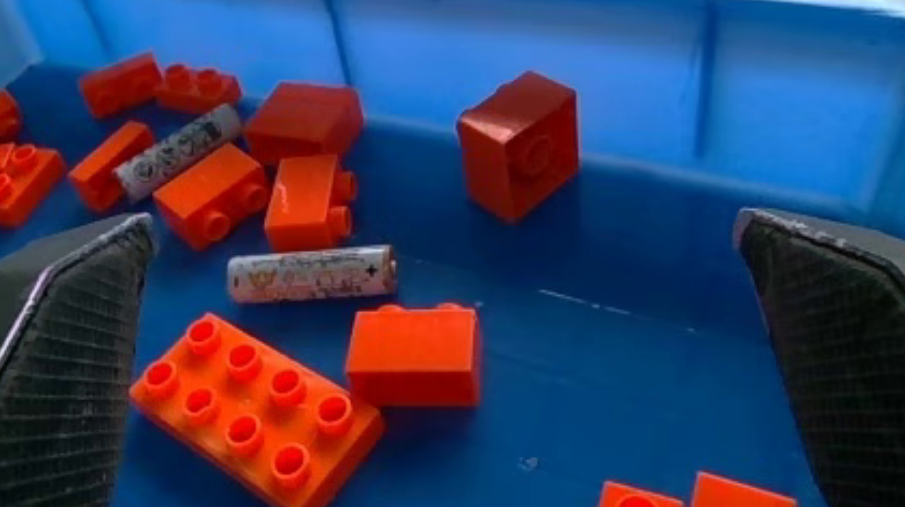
breadth of the bricks (cm)	2.9
sensor-to-bricks distance (cm)	19.9
